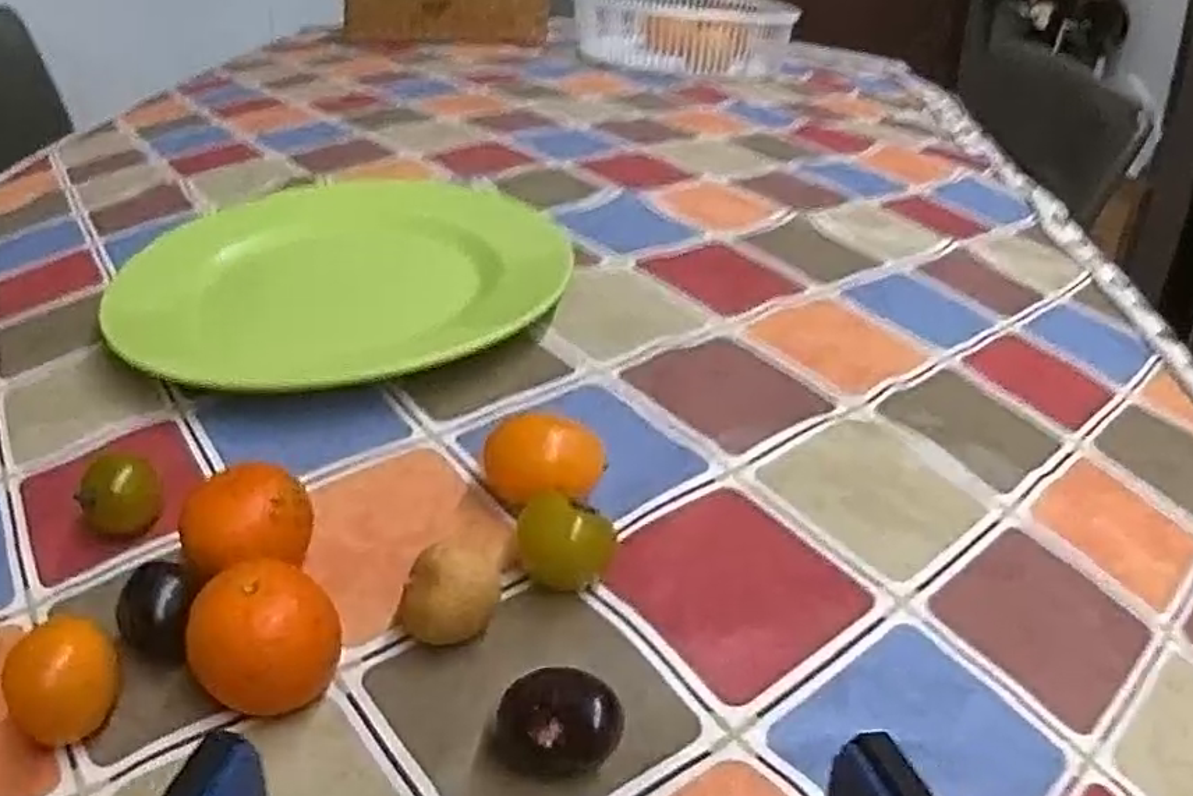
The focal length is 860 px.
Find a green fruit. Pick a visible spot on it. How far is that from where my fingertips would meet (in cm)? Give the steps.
Where the fingertips would meet: at (554, 739), depth ≈ 12.9 cm
Green fruit: at (569, 542), depth ≈ 23.5 cm
Forward = object depth − fingertip depth = 23.5 − 12.9 = 10.6 cm
Right of the fingertips ≈ 0.5 cm
Down from the fingertips ≈ -2.5 cm
Total distance = √(forward² + right² + down²) = √(10.6² + 0.5² + (-2.5)²) = 10.9 cm
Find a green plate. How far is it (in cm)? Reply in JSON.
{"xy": [328, 285], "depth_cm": 38.7}
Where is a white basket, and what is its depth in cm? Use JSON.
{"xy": [661, 27], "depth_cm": 80.0}
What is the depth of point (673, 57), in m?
0.824
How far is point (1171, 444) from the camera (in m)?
0.323
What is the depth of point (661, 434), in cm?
30.9
